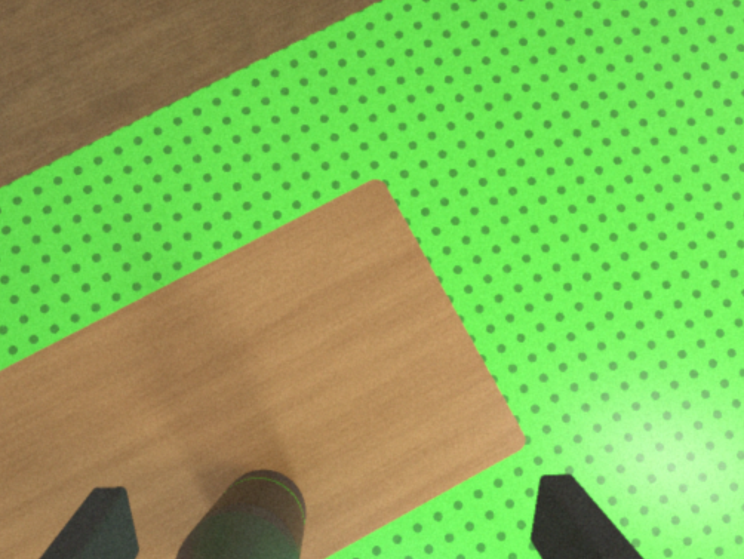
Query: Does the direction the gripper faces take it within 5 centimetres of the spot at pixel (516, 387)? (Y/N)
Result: N
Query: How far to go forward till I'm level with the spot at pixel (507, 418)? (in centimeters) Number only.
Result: 15
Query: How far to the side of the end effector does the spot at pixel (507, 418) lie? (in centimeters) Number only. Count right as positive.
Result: +11
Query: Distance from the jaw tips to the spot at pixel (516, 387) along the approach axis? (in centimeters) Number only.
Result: 16
